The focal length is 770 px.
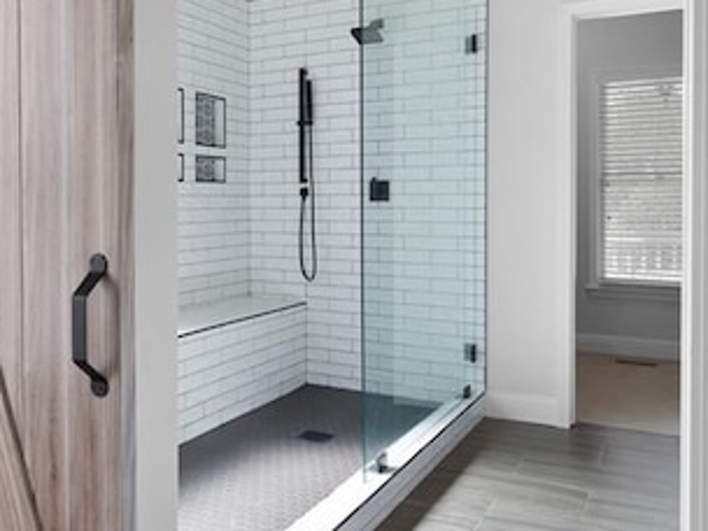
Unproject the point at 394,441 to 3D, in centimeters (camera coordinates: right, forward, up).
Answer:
(15, 324, -70)

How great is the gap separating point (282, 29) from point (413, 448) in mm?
2596

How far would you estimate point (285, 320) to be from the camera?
14.3 feet

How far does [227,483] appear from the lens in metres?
3.07

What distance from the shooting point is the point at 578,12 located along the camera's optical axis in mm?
3828

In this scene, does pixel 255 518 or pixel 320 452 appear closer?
pixel 255 518

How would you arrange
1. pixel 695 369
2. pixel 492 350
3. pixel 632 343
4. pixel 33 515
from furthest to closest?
pixel 632 343 > pixel 492 350 > pixel 33 515 > pixel 695 369

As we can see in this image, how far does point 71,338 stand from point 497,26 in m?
3.27

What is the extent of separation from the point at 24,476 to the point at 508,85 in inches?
128

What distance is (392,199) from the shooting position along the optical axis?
3.22 meters

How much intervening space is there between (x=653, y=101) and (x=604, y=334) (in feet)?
5.86

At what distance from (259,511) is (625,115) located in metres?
4.50

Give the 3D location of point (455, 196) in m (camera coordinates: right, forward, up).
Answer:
(0.47, 3.80, 0.34)

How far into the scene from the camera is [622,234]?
6.21 metres

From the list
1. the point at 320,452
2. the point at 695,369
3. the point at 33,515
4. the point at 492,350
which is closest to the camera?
the point at 695,369

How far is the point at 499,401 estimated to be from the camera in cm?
416

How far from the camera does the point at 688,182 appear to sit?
37.1 inches

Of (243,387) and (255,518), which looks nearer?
(255,518)

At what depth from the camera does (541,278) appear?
4029 millimetres

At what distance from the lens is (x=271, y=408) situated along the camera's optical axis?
4.16 metres

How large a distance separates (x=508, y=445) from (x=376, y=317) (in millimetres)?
1014

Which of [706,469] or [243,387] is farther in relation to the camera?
[243,387]

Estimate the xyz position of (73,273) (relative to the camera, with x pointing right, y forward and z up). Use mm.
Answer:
(-480, 1264, -14)
